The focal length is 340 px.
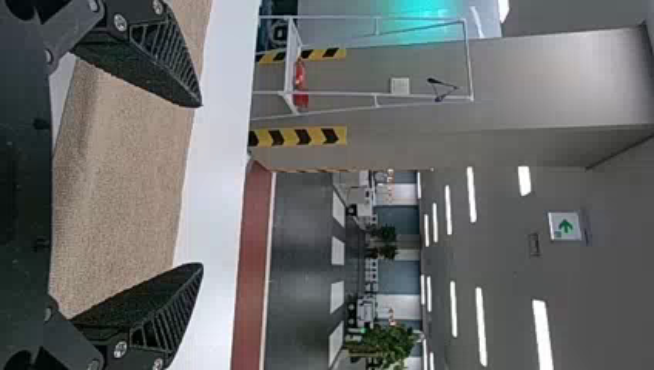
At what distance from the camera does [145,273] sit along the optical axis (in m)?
0.332

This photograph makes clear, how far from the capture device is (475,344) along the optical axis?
594.8 cm

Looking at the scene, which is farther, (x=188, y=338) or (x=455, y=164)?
(x=455, y=164)

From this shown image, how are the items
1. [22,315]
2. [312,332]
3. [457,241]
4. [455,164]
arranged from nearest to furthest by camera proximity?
[22,315] < [455,164] < [312,332] < [457,241]

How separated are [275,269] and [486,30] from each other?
276.0 cm

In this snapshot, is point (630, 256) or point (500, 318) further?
point (500, 318)

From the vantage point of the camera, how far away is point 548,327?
3.327 meters

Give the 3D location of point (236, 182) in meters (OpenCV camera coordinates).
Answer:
(-0.159, -0.002, 0.559)

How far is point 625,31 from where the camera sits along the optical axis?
208.9 centimetres

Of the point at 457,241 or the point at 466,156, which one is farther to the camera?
the point at 457,241

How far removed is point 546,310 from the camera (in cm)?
335.3

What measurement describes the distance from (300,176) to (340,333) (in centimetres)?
444.1

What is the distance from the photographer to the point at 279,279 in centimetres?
339.2

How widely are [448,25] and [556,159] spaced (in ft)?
4.245

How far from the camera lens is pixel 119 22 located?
13.6 centimetres

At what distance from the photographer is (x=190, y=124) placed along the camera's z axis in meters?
0.408

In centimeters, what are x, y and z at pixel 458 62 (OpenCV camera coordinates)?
(84.7, -81.0, 222.6)

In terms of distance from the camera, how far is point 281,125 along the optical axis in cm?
230.9

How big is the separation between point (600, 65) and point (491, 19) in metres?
0.888

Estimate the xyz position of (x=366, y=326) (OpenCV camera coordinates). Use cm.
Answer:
(88.3, 366.8, 859.3)

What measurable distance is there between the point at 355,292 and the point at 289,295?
23.033ft

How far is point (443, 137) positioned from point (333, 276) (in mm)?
4902

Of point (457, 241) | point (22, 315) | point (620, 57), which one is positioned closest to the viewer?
point (22, 315)
